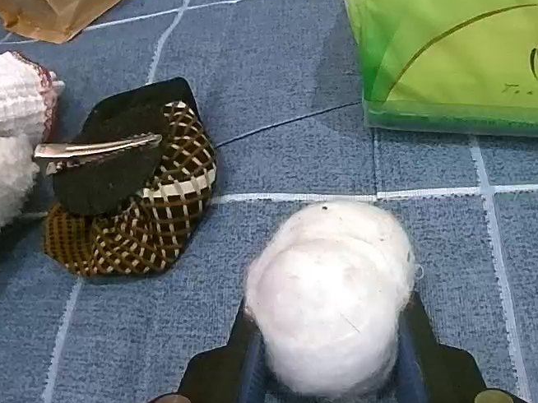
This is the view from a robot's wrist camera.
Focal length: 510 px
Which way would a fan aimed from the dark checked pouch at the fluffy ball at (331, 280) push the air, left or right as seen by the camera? Right
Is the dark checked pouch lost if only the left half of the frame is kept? No
